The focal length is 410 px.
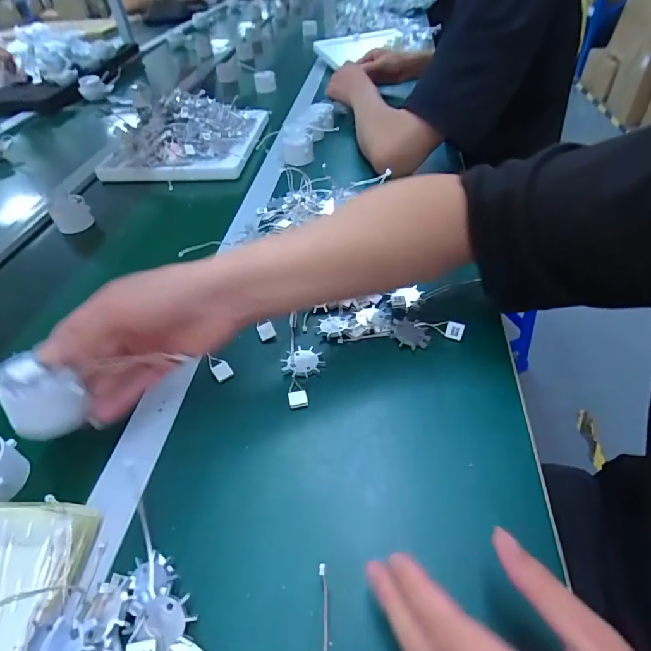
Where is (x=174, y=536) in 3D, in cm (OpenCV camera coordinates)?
(-10.4, 14.5, 28.3)

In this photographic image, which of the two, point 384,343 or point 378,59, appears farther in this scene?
point 378,59

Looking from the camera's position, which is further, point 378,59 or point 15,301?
point 15,301

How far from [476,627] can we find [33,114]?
1.306 metres

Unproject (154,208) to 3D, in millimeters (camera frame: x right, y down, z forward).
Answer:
(-319, -219, 770)

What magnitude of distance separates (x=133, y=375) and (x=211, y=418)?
0.071 m

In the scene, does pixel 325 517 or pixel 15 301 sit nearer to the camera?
pixel 325 517

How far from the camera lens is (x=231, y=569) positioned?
0.276 meters

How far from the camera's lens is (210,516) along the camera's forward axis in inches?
11.63

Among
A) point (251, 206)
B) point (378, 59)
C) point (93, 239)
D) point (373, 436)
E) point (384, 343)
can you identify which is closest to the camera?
point (373, 436)

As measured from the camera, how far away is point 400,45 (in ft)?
3.785

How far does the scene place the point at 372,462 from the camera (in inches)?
12.72

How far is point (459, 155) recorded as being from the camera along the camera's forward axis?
64.2 cm

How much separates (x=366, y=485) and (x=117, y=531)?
17.4 cm

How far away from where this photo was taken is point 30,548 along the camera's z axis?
265mm

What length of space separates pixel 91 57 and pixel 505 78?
1.128 metres

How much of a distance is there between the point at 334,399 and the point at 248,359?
0.315ft

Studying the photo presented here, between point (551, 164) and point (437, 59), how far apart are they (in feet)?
1.237

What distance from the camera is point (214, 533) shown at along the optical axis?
0.289m

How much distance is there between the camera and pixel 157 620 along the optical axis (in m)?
0.247

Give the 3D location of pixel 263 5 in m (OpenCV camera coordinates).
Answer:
(-0.347, -1.802, 2.321)

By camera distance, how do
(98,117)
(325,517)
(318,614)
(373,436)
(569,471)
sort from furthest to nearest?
(98,117), (569,471), (373,436), (325,517), (318,614)

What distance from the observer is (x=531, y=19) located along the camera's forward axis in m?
0.523
